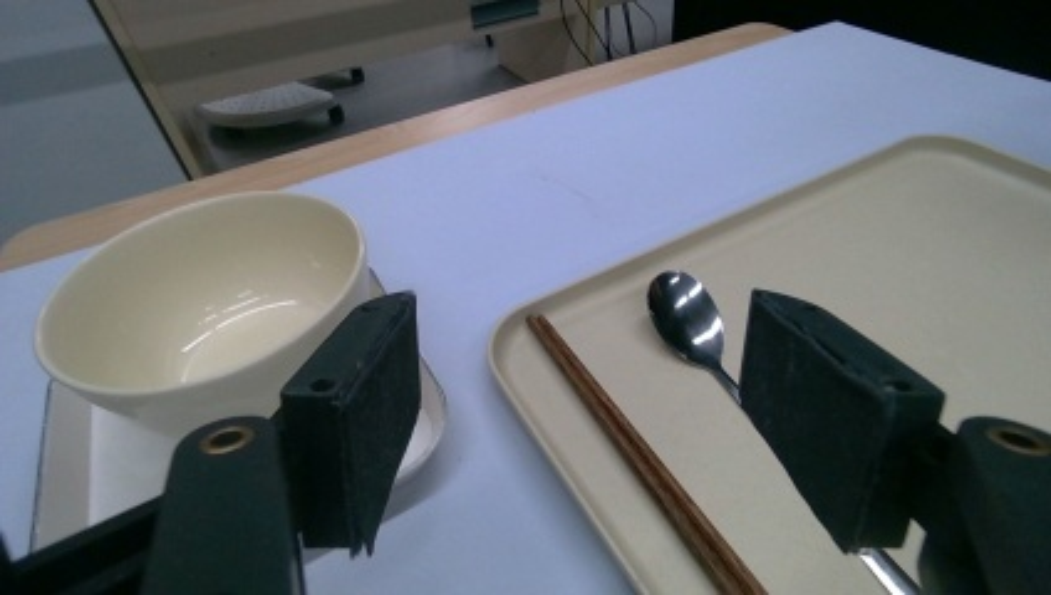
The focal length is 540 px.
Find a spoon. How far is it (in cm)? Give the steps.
Position in the image: (685, 311)
Opposite edges: (676, 350), (722, 327)
Apparent size = √((722 - 676)² + (350 - 327)²) = 51 px
True size ≈ 2.5 cm
Depth = focal length · true size / apparent size = 540 · 2.5 / 51 = 26.5 cm
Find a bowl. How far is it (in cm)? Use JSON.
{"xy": [192, 316], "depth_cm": 25.8}
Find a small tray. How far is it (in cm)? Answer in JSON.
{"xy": [905, 241], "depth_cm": 31.3}
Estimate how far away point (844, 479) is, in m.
0.075
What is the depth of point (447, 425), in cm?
23.8
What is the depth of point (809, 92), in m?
0.468
